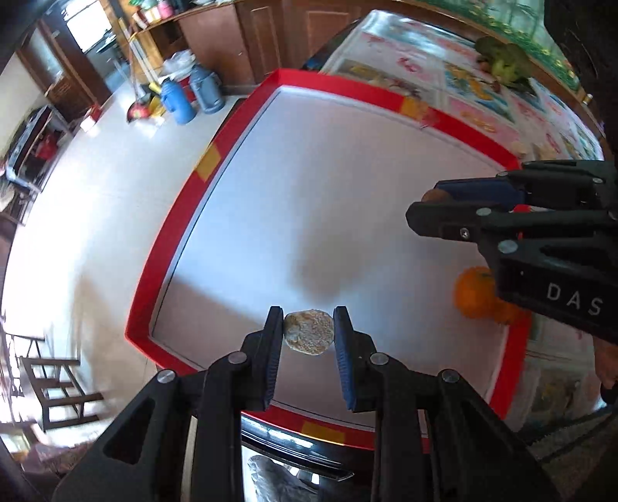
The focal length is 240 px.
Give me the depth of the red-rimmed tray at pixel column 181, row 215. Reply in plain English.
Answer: The distance between the lens and the red-rimmed tray at pixel column 181, row 215 is 14.6 centimetres.
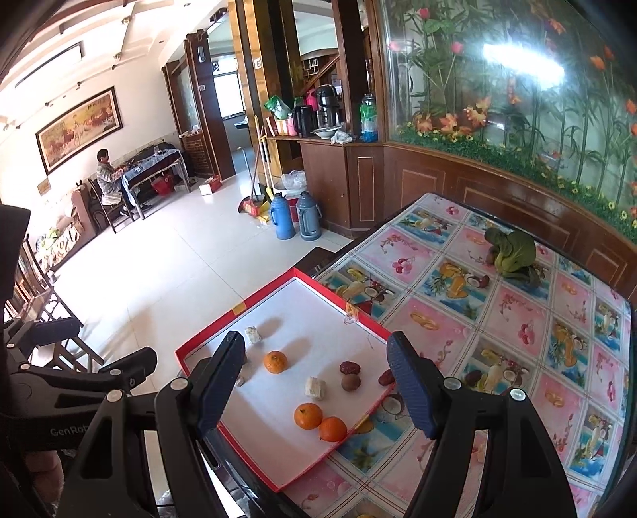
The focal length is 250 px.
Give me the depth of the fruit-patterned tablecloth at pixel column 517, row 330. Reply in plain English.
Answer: The distance between the lens and the fruit-patterned tablecloth at pixel column 517, row 330 is 31.7 centimetres.
